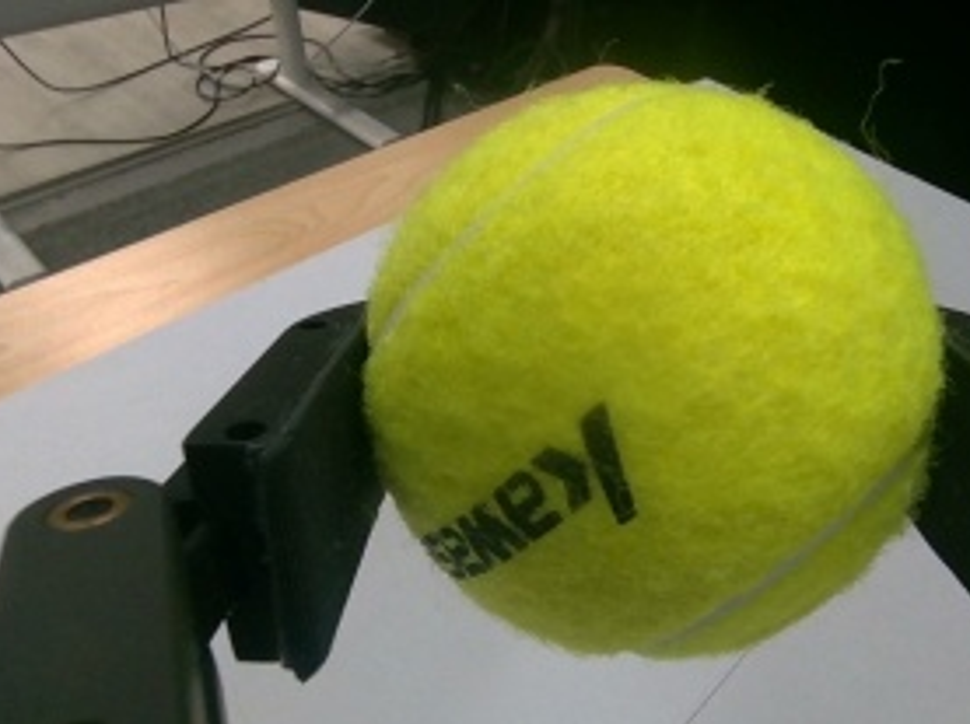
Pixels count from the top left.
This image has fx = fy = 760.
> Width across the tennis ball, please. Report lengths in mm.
Roughly 67 mm.
